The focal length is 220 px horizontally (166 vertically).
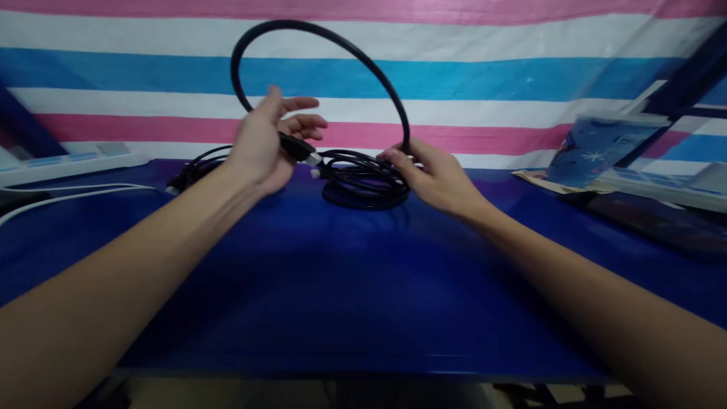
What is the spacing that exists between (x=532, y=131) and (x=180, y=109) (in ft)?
2.276

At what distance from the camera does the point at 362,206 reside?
332mm

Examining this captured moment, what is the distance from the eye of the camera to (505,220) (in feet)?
0.590

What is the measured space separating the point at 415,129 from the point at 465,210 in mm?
303

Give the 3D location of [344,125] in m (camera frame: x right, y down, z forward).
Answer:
(-0.047, -0.257, 0.516)

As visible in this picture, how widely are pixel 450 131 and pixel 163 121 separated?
1.885 ft

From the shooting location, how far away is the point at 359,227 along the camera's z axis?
33.3 cm

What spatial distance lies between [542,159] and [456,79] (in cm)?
33.0

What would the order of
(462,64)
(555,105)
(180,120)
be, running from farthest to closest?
1. (180,120)
2. (555,105)
3. (462,64)

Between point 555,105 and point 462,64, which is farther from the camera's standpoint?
point 555,105

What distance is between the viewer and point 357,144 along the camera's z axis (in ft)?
1.714

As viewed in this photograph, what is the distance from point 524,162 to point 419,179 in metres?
0.449

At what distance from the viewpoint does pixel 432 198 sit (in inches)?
7.67

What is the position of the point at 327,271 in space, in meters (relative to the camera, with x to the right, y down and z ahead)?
(-0.052, 0.128, 0.320)

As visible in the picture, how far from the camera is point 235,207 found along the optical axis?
16.7 centimetres

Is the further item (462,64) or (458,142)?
(458,142)

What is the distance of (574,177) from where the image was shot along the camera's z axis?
1.225ft

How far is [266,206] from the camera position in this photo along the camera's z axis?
0.356m

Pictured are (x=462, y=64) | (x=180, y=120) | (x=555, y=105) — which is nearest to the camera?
(x=462, y=64)

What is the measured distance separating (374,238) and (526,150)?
16.20 inches

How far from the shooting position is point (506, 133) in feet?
1.346

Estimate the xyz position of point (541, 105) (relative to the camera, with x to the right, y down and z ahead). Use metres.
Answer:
(0.323, -0.237, 0.381)

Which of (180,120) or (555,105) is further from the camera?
(180,120)
